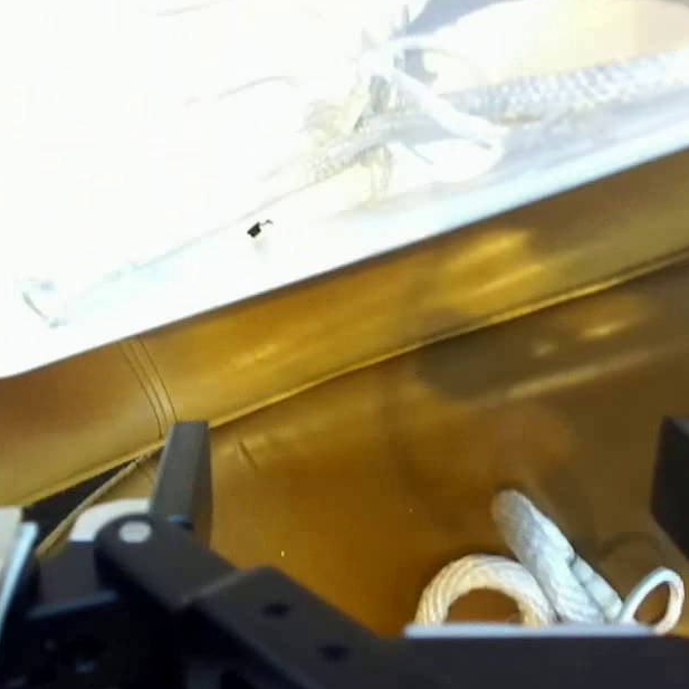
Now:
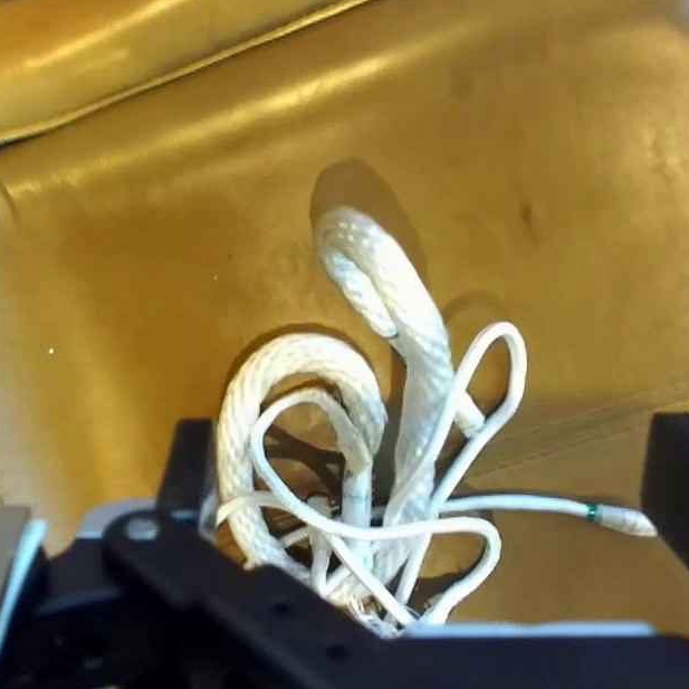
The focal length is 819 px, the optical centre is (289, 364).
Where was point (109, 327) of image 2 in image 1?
[325, 542]
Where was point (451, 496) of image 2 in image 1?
hidden
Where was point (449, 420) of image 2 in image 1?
hidden
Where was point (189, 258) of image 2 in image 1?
[387, 494]
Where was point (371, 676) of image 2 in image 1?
on the gripper
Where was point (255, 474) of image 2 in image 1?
hidden
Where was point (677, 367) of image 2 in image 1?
out of view
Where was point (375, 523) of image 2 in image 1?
out of view
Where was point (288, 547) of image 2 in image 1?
out of view
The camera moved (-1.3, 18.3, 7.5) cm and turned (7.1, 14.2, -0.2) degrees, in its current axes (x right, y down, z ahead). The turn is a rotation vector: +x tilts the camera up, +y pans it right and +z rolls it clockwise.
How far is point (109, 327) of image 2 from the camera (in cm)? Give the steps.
Same point in image 1: (325, 542)
Lens distortion: small
With the camera's turn undone = (325, 542) rotated by (-7.1, -14.2, 0.2) degrees = (116, 657)
Shift in y = 657 - 327 = 330 px
Pixels from centre = 657 - 364 = 293 px
Depth = (focal length * move down - pixels from centre * move ahead) / shift = (819 * 18.3 - 293 * 7.5) / 330 = (14987.7 - 2197.5) / 330 = 12790.2 / 330 = 38.8 cm
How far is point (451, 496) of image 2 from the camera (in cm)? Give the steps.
Same point in image 1: hidden, so can't triangulate
Depth ~ 40.0 cm
